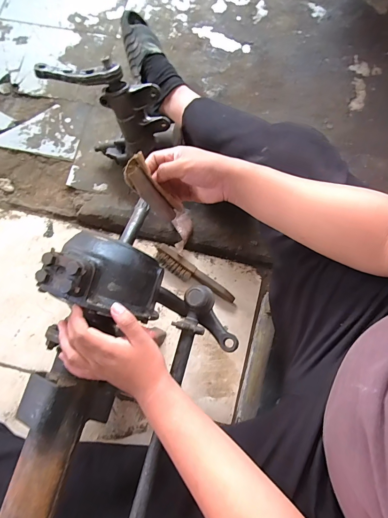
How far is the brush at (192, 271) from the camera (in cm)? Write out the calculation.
Edge pixels: (157, 245), (232, 303)
Physical size across the view: about 24.8 cm
Size in the image = sqrt((232 - 157)^2 + (303 - 245)^2) = 95 px
Focal length: about 310 px
Depth = focal length * physical size / size in the image = 310 * 24.8 / 95 = 80.9 cm
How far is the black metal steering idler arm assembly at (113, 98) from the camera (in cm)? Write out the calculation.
Edge pixels: (42, 63), (124, 166)
Physical size across the view: about 30.7 cm
Size in the image = sqrt((124 - 42)^2 + (166 - 63)^2) = 132 px
Depth = focal length * physical size / size in the image = 310 * 30.7 / 132 = 72.1 cm
